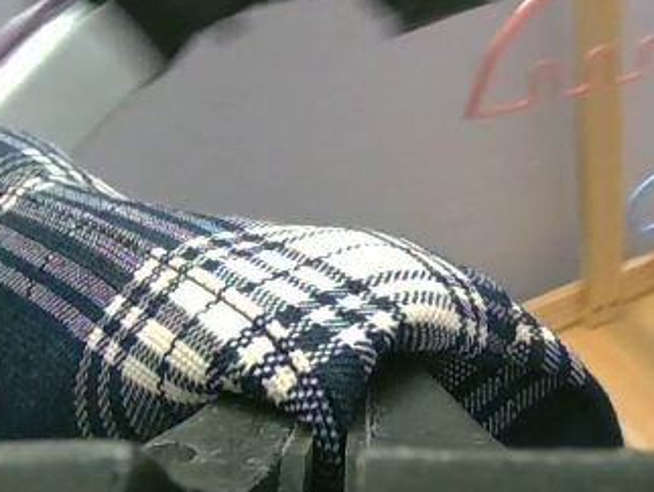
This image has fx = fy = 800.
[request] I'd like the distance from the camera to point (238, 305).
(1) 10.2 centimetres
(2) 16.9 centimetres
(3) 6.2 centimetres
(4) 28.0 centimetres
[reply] 1
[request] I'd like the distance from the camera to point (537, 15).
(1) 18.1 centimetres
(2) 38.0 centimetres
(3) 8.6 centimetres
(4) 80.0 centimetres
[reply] 4
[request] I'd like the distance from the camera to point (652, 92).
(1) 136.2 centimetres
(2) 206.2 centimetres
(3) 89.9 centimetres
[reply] 3
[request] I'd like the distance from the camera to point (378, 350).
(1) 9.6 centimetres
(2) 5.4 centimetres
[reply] 1
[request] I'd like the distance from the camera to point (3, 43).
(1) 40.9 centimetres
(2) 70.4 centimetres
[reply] 1
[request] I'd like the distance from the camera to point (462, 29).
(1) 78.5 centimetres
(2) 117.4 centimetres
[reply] 1
